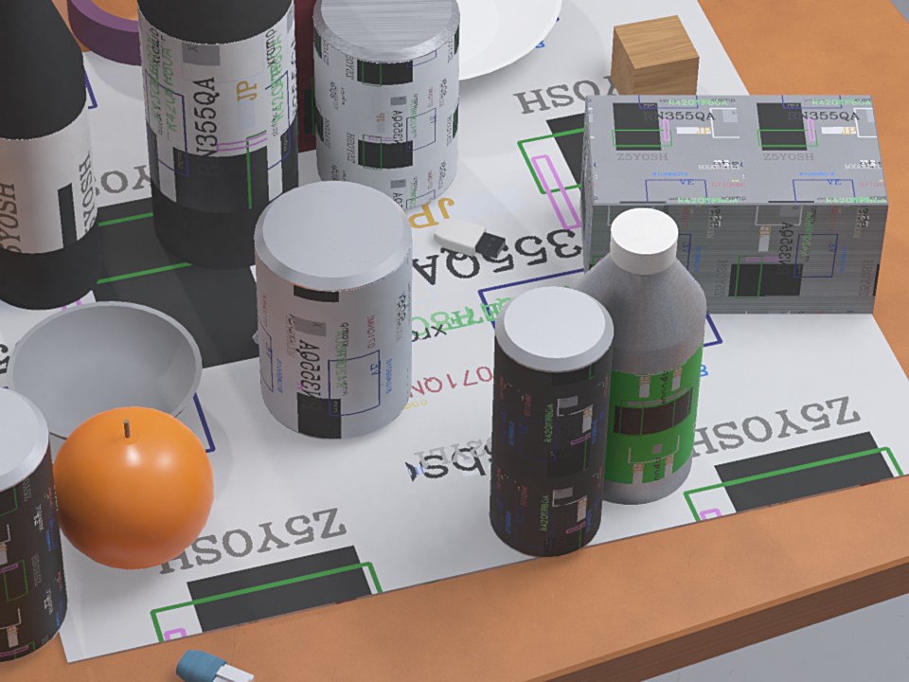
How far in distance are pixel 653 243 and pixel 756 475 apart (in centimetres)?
16.1

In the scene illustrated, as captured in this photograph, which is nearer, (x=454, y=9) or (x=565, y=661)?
(x=565, y=661)

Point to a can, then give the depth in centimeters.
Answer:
[334, 309], 151.2 centimeters

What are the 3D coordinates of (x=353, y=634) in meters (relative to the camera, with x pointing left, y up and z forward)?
(0.046, -0.135, 1.498)

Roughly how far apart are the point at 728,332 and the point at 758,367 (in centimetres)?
2.8

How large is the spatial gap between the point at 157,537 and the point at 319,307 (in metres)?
0.13

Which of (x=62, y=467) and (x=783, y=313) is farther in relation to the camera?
(x=783, y=313)

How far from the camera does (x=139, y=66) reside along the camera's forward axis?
1774 millimetres

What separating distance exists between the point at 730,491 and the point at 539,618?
122 millimetres

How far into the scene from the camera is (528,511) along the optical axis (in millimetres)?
1503

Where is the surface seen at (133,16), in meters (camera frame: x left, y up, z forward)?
(0.178, 0.180, 1.806)

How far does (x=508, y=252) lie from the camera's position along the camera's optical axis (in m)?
1.68

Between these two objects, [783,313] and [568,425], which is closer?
[568,425]

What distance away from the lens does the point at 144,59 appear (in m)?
1.59

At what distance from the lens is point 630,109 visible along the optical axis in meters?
1.64

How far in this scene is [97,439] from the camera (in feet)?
4.88

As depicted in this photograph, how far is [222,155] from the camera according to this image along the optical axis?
160.7 cm

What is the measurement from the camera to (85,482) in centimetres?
147.8
